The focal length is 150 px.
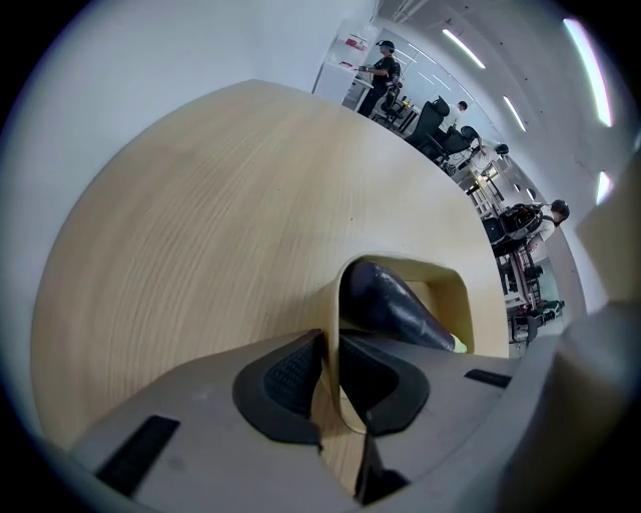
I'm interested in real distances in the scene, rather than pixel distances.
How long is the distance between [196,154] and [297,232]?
16.1 centimetres

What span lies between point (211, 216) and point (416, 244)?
24.7 centimetres

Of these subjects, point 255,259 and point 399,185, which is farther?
point 399,185

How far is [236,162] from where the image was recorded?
14.3cm

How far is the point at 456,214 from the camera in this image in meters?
0.33

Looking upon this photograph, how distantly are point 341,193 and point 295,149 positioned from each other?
0.306 feet

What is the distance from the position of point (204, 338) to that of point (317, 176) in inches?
7.80

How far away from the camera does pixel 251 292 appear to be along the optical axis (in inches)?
4.23

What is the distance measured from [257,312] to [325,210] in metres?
0.12

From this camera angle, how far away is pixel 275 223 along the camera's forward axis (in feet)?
0.44

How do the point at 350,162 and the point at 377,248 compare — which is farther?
the point at 350,162

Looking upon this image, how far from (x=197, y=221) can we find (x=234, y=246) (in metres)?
0.04

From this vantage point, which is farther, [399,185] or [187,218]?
[399,185]

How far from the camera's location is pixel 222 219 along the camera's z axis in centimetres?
11.6

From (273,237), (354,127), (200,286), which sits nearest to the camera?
(200,286)

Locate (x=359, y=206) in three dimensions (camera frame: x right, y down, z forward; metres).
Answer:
(0.046, -0.062, 0.181)

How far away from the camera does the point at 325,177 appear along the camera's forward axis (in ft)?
0.59

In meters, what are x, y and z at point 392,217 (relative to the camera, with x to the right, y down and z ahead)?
(0.098, -0.054, 0.198)

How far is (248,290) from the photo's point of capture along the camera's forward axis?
0.11 meters

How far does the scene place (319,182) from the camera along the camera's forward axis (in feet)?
0.57

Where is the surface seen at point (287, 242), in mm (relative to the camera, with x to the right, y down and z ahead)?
(-30, -12, 131)

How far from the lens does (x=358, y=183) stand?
19.9 cm

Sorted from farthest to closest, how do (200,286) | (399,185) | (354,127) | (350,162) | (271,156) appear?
(354,127)
(399,185)
(350,162)
(271,156)
(200,286)
